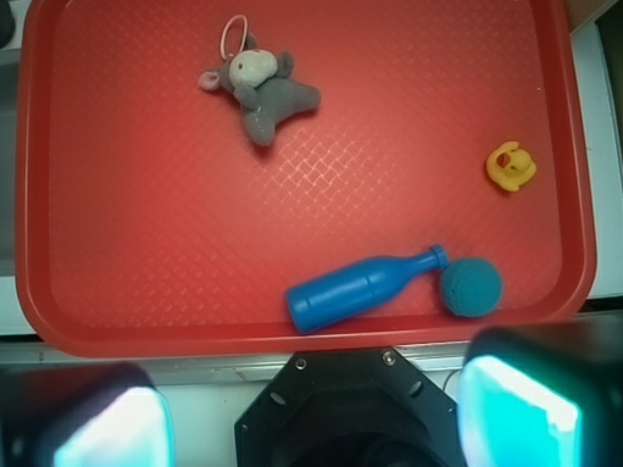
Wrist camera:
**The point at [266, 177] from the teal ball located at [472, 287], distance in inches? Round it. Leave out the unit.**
6

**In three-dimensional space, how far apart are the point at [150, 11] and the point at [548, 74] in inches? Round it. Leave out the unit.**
12

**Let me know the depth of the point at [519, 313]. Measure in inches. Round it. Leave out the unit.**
11

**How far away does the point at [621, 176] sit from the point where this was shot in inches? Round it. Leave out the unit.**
12

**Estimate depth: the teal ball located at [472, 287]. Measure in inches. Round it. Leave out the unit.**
10

